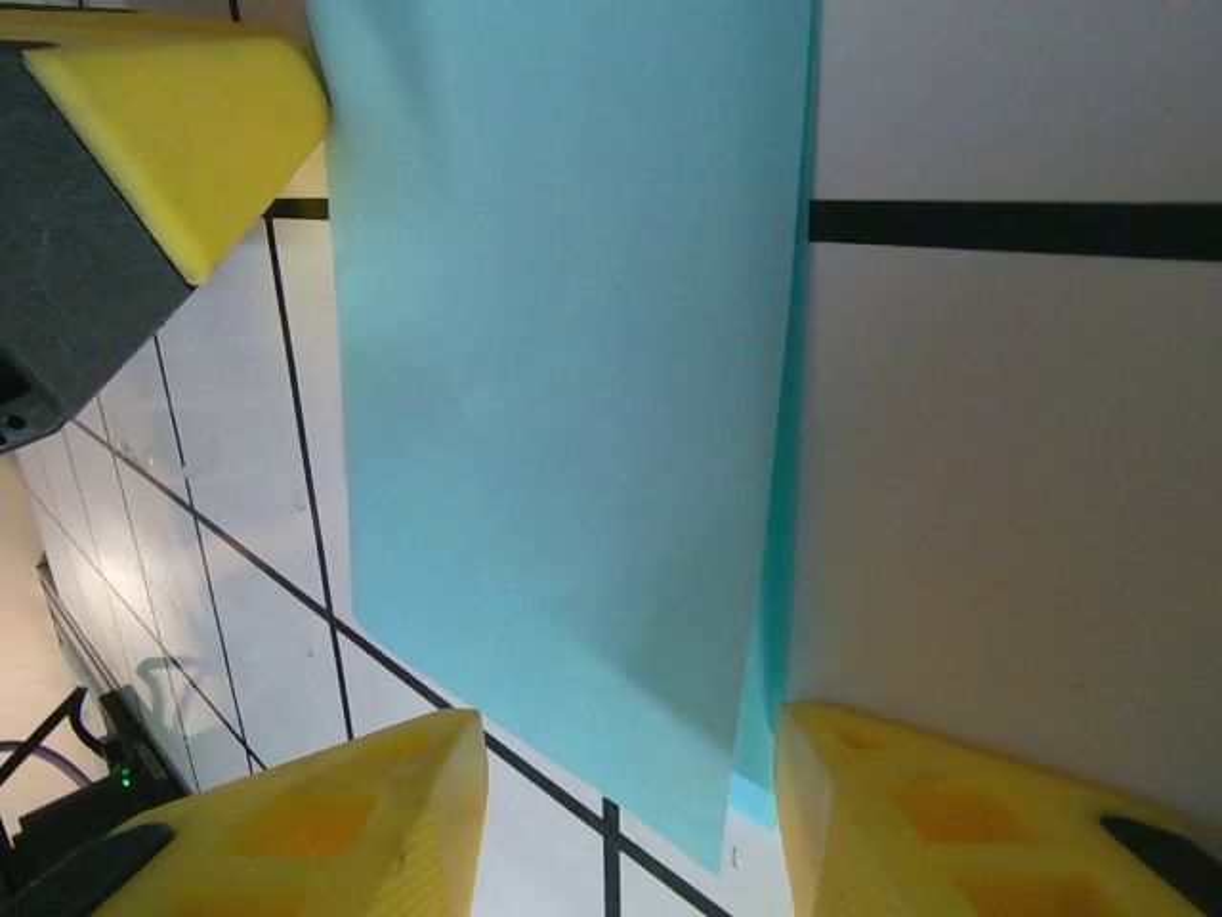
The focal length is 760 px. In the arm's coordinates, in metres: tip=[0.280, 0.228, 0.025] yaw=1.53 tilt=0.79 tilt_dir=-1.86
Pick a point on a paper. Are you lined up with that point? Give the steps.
Paper: at (573, 384)
Spot straight below the gripper: (699, 696)
Offset right in the picture ≈ -0.022 m
Offset up in the picture ≈ 0.040 m
Picture right, in the arm's axes = (cos(yaw), sin(yaw)) = (cos(1.53), sin(1.53)) = (0.041, 0.999)
Picture up, in the arm's axes = (-sin(yaw), cos(yaw)) = (-0.999, 0.041)
Move = offset right * picture right + offset up * picture up = -0.022 * (0.041, 0.999) + 0.040 * (-0.999, 0.041) = (-0.041, -0.020) m
New position = tip + move = (0.280, 0.228) + (-0.041, -0.020) = (0.239, 0.208) m
Distance to move = sqrt((-0.041)^2 + (-0.020)^2) = 0.046 m
Lined up (within 0.02 m)? 0.046 >= 0.02, so no
